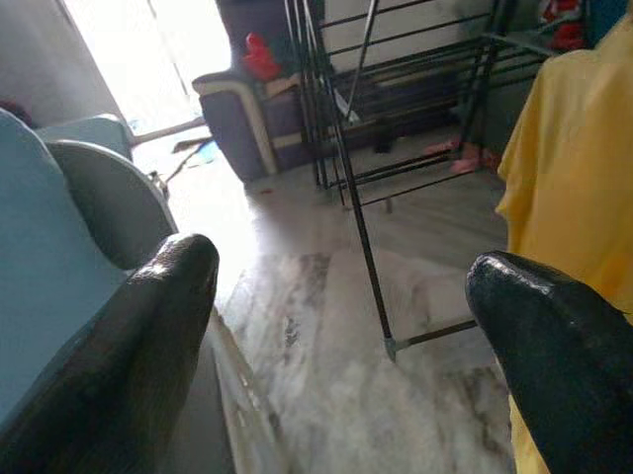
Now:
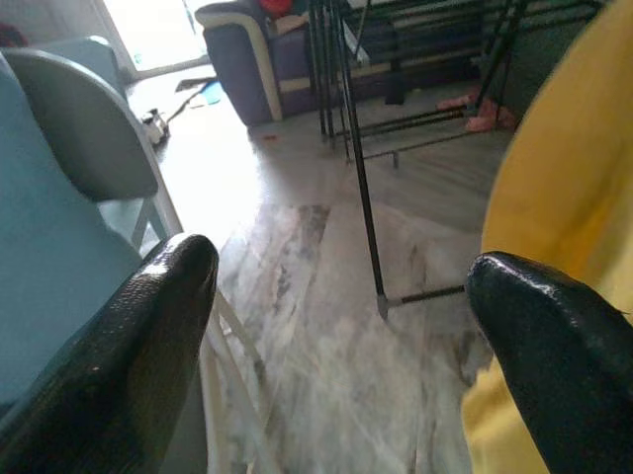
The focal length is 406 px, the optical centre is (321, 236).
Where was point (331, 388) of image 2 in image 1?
[348, 436]
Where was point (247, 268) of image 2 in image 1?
[254, 320]
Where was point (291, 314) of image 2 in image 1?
[301, 363]
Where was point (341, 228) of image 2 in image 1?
[343, 274]
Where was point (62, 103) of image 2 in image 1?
[93, 181]
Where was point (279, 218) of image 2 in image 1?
[282, 269]
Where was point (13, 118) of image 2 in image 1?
[54, 199]
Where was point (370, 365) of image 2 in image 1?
[384, 410]
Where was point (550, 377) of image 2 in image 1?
on the gripper
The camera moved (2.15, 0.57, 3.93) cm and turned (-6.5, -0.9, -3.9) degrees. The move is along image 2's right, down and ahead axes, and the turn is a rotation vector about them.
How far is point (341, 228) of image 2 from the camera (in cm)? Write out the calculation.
Match in image 1: (343, 274)
Lens distortion: small
Corrected for the turn = (343, 274) rotated by (6.5, 0.9, 3.9) degrees = (348, 229)
Parallax in x = 348 − 341 = 7 px, too small to triangulate
Depth by eye ≈ 118.4 cm
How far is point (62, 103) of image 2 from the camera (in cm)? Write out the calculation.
Match in image 1: (93, 181)
Lens distortion: small
Corrected for the turn = (93, 181) rotated by (6.5, 0.9, 3.9) degrees = (102, 118)
Parallax in x = 102 − 62 = 40 px
Pixels from centre = 102 − 321 = -219 px
Depth = (focal length × move right − pixels from centre × move ahead) / parallax = (406 × 2.15 − (-219) × 3.93) / 40 = (872.9 − (-860.67)) / 40 = 1733.57 / 40 = 43.3 cm
